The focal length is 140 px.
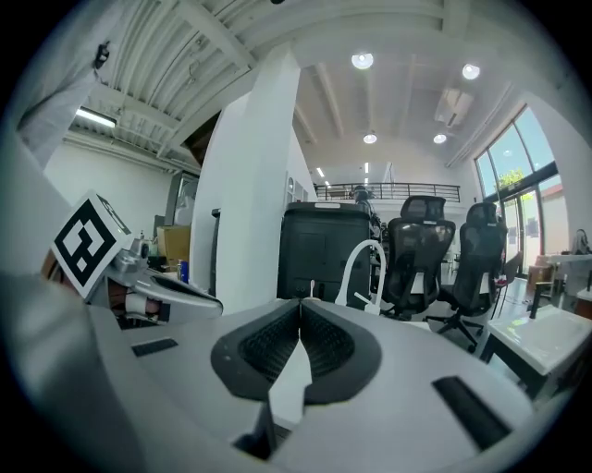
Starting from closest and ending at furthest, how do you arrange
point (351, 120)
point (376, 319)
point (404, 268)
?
point (376, 319)
point (404, 268)
point (351, 120)

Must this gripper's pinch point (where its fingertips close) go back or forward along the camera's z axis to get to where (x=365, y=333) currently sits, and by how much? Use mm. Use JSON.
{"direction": "back", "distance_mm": 49}

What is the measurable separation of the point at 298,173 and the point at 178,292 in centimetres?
279.4

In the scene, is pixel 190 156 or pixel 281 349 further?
pixel 190 156

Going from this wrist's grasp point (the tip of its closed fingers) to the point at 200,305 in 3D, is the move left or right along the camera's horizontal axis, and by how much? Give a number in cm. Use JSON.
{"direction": "left", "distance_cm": 9.4}

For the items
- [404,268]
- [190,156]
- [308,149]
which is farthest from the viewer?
[308,149]

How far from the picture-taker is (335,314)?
7.9 centimetres

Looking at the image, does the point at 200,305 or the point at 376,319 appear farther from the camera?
the point at 200,305

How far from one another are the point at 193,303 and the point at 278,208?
0.666 m

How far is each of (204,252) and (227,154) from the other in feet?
3.514

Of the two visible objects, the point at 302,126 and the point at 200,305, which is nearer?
the point at 200,305

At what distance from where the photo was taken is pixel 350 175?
5.818 m

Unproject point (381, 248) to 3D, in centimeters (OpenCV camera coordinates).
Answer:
(27.0, 5.0, 41.6)

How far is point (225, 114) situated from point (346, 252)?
1.929 m

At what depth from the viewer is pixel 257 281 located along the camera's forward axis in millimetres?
611

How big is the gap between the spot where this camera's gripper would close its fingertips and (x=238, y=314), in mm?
43

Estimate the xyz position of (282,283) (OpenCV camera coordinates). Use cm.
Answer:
(-9.5, 29.7, 79.1)

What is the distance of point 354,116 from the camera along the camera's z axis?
3.986 meters

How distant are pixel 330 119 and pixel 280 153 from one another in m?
5.466

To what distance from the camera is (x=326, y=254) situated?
74.1 cm

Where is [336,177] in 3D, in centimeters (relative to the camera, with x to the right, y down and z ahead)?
(174.0, -256.4, 612.6)

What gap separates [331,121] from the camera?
4.442 meters

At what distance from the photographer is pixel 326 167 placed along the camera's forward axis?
20.125 ft

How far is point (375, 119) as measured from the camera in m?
3.830

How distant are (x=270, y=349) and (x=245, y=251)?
0.517 meters

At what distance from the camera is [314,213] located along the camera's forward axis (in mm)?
772

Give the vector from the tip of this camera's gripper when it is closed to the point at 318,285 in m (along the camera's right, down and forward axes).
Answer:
(0.116, 0.239, 0.629)
